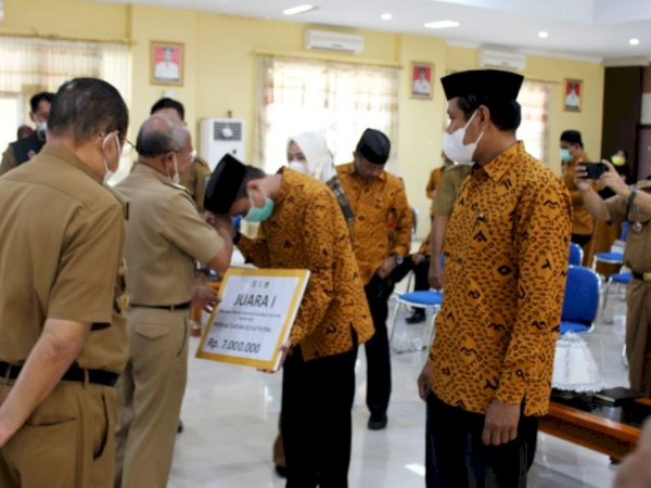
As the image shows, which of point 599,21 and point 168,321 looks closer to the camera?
point 168,321

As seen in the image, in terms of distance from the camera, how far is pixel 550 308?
7.27 ft

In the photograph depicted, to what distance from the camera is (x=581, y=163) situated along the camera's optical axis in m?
4.16

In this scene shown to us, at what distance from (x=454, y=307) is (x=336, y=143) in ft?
35.9

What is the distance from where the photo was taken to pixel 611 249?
10.6 meters

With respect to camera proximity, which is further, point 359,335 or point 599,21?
point 599,21

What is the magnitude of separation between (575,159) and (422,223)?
211 inches

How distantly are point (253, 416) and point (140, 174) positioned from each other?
2151 millimetres

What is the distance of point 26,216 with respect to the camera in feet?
6.31

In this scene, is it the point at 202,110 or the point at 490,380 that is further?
the point at 202,110

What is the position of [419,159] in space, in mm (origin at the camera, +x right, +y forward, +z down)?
(1511, 14108, -1356)

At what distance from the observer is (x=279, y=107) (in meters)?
12.7

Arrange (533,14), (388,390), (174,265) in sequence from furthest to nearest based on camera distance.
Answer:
(533,14)
(388,390)
(174,265)

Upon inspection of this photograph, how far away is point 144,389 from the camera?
3155mm

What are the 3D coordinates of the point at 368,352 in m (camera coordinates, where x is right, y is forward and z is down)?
(0.23, 4.73, 0.59)

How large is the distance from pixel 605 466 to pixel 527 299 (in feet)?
7.71

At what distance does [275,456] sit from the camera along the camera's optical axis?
4014 mm

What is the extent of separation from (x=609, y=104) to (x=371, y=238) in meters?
12.8

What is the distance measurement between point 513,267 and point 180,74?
981 centimetres

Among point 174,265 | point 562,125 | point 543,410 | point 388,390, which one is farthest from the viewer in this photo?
point 562,125

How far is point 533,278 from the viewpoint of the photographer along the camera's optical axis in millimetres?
2201

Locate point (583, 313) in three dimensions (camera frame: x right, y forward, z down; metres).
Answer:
(1.56, 5.34, 0.42)

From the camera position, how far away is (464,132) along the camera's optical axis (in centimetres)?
237
